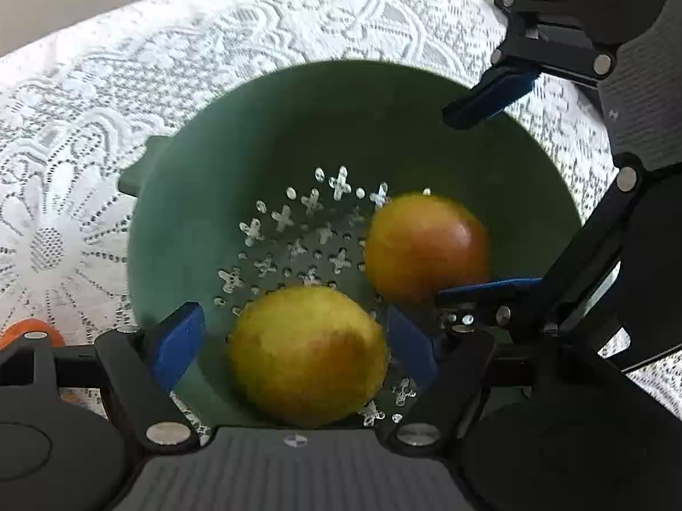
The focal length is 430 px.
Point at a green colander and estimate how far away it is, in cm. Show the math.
Position in the image: (262, 197)
Edges: (257, 79), (379, 305)
Span in pixels = √((379 - 257)² + (305 - 79)²) = 257 px
Actual span ≈ 13.7 cm
Distance from the camera = focal length × actual span / span in pixels = 430 × 13.7 / 257 = 22.9 cm
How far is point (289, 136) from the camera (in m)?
0.232
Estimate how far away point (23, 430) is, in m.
0.053
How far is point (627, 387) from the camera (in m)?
0.060
